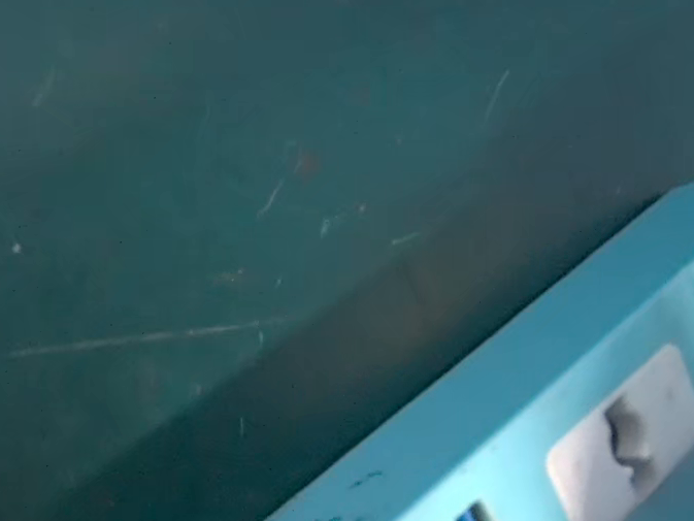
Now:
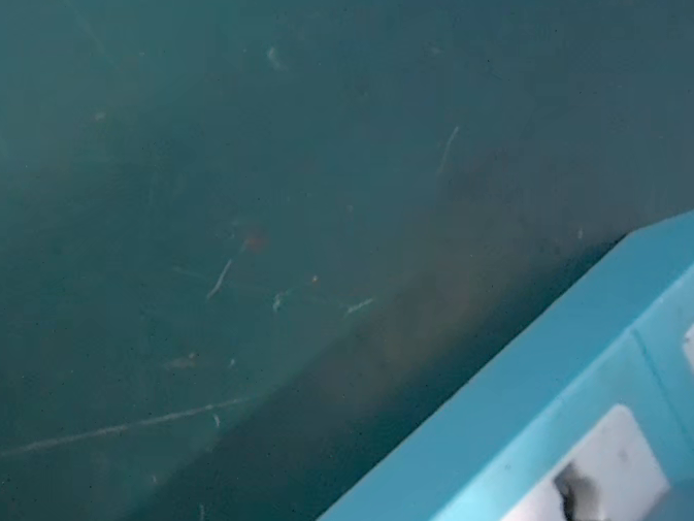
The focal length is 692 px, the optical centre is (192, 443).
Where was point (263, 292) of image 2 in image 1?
[312, 216]
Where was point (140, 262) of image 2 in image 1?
[195, 174]
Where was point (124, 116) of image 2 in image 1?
[186, 28]
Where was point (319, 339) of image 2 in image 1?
[363, 268]
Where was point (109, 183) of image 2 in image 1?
[169, 93]
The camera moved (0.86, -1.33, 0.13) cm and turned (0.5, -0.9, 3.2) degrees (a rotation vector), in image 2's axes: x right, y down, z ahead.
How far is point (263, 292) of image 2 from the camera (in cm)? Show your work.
Match in image 1: (312, 216)
Lens distortion: small, but non-square pixels can throw off triangulation
Estimated depth ≈ 12.3 cm
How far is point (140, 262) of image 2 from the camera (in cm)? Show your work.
Match in image 1: (195, 174)
Lens distortion: small, but non-square pixels can throw off triangulation
Estimated depth ≈ 11.6 cm
